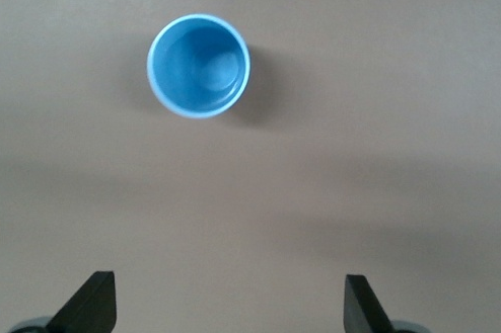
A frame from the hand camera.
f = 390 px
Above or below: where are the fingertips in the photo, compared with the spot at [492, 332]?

above

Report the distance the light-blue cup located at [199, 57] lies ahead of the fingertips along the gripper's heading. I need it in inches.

9.9 inches

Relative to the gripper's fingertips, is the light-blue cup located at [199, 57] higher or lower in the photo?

higher

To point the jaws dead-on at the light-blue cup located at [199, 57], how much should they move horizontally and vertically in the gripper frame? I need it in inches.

left 1.9 inches; up 4.6 inches

